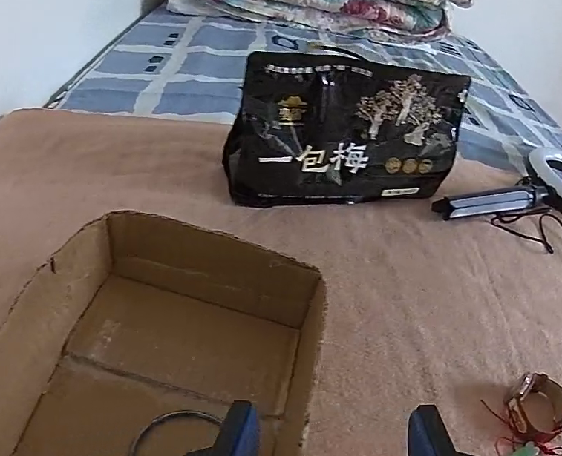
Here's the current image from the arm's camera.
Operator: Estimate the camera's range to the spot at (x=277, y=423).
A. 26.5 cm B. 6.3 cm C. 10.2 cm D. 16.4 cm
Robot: A. 26.5 cm
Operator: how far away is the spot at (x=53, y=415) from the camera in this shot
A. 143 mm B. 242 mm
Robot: B. 242 mm
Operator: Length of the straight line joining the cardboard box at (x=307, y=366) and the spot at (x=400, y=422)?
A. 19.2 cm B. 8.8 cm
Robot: B. 8.8 cm
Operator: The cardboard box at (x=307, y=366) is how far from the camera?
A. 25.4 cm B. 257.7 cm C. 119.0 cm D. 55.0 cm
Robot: A. 25.4 cm
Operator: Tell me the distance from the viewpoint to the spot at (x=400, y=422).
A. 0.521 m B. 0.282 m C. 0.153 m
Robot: B. 0.282 m
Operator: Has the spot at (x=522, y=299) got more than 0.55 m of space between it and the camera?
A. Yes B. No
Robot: B. No
